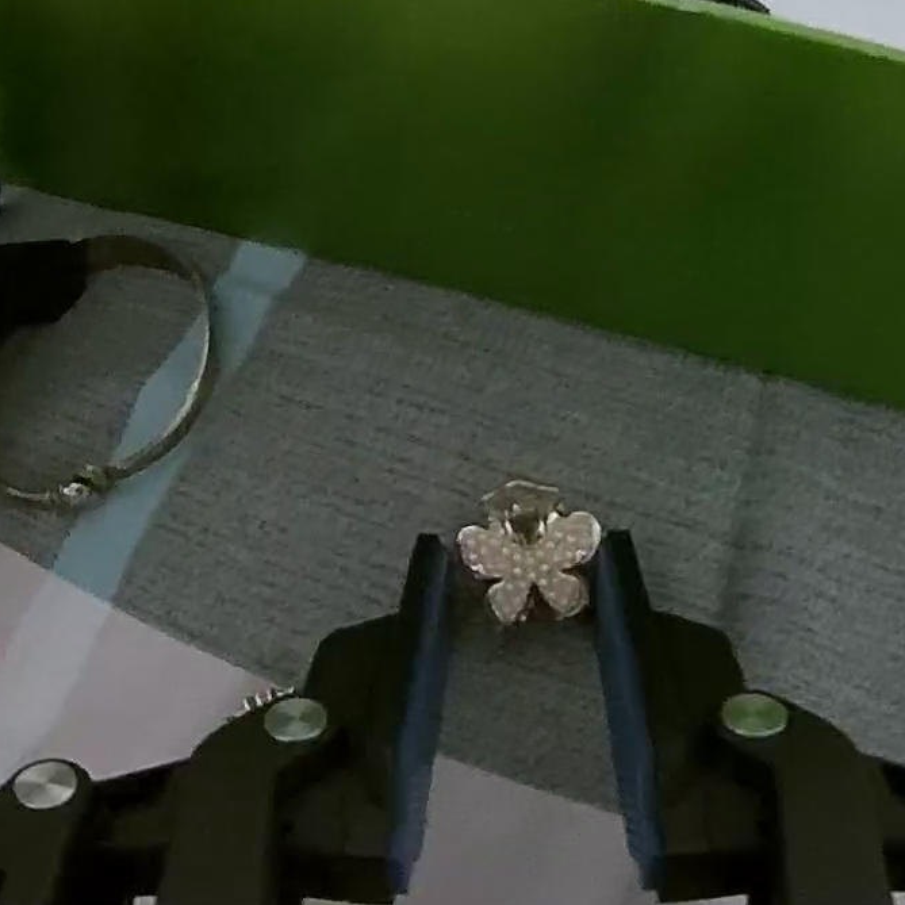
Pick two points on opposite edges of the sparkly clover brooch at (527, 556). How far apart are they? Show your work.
Actual size ~ 1.9 cm
Endpoints: (484, 581), (596, 518)
Size in pixels = sqrt((596 - 484)**2 + (581 - 518)**2) = 129 px
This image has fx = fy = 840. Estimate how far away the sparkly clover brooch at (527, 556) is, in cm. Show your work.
Distance from the camera = focal length * actual size / size in pixels = 840 * 1.9 / 129 = 12.4 cm
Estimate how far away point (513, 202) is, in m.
0.131
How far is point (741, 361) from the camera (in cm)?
14.6
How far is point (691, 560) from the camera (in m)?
0.130
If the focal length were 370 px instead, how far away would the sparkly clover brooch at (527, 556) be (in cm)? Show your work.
Distance from the camera = focal length * actual size / size in pixels = 370 * 1.9 / 129 = 5.4 cm
